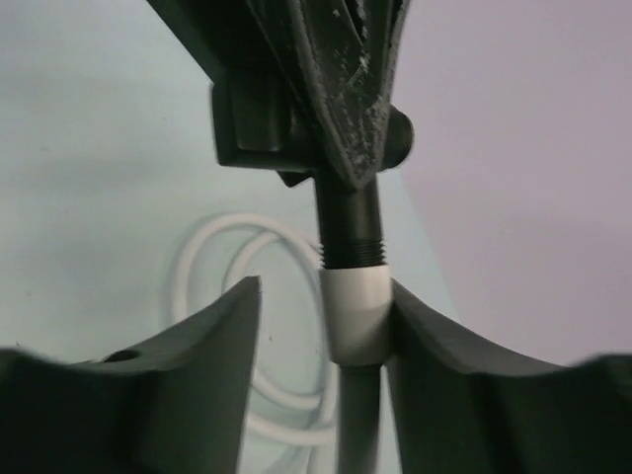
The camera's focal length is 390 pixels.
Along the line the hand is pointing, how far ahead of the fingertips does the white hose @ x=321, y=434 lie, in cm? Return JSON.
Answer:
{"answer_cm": 1.0}
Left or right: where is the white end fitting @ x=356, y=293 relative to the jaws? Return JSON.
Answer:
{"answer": "right"}
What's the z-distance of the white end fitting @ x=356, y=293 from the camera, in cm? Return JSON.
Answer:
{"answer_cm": 11.3}
